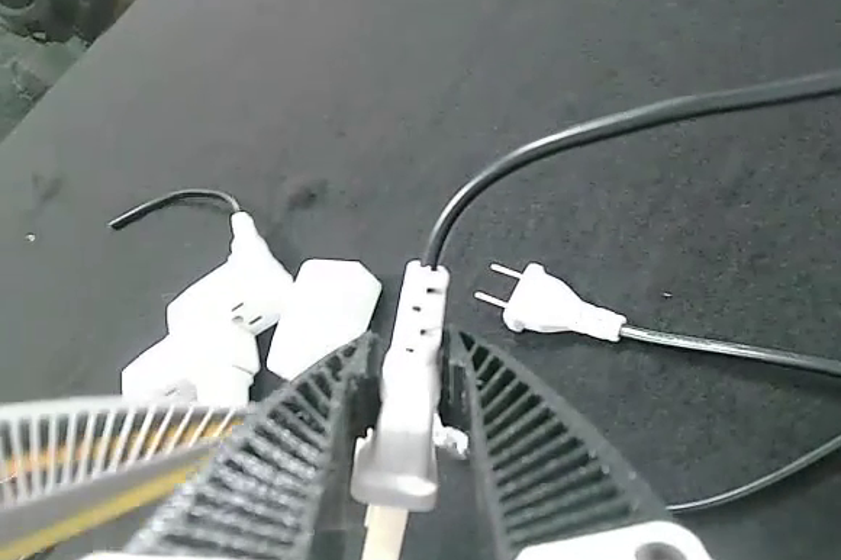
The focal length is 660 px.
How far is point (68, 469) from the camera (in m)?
0.130
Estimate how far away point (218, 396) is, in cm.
25.5
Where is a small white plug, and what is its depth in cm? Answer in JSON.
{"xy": [543, 303], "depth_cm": 23.2}
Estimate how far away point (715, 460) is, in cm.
18.8
